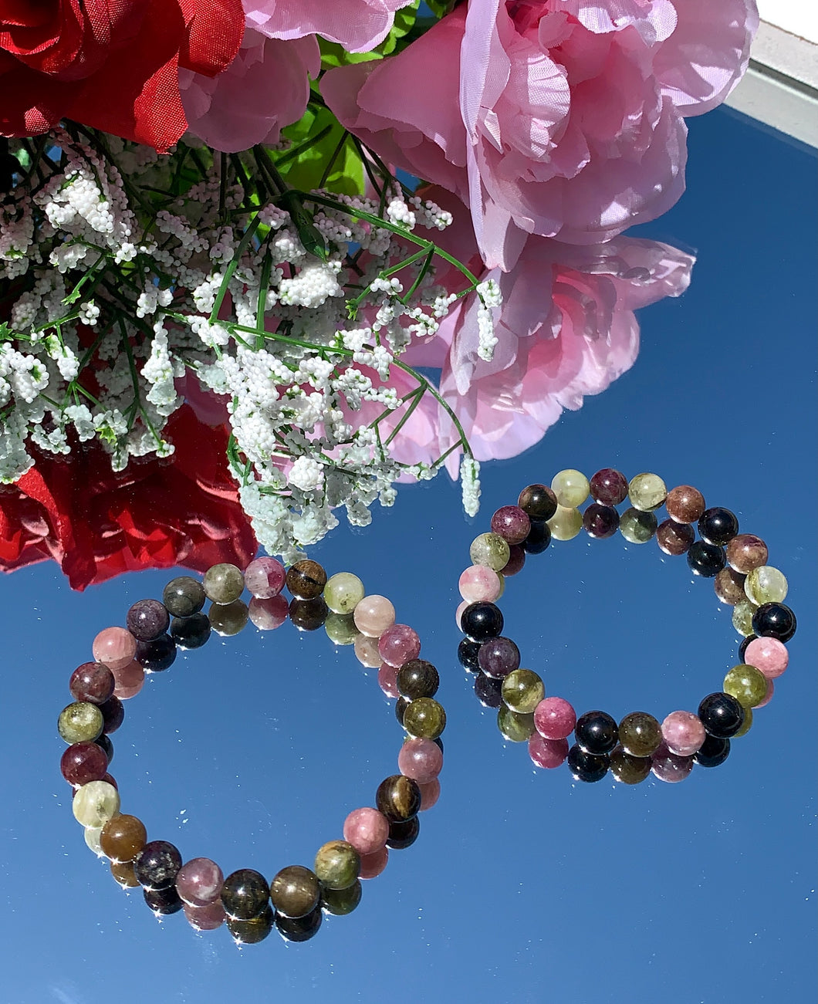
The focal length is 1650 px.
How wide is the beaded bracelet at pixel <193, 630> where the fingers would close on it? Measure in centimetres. 7.1
